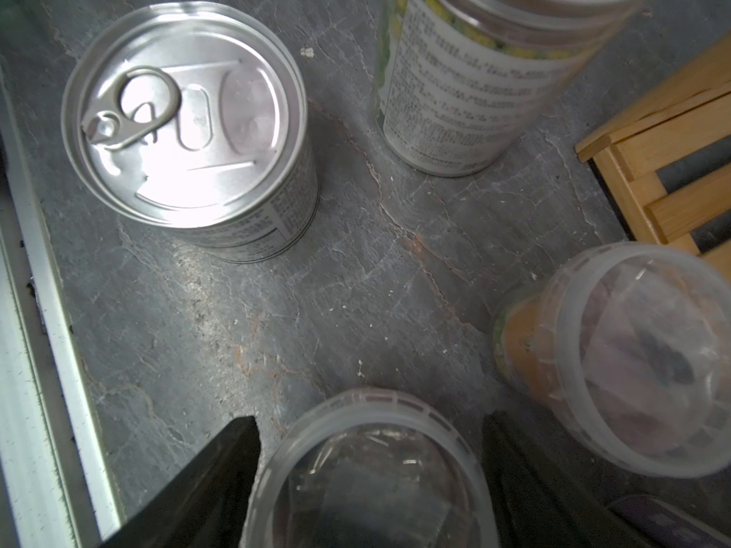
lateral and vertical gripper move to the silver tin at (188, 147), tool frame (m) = left by 0.060 and up by 0.075
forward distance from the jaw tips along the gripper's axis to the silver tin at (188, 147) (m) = 0.042
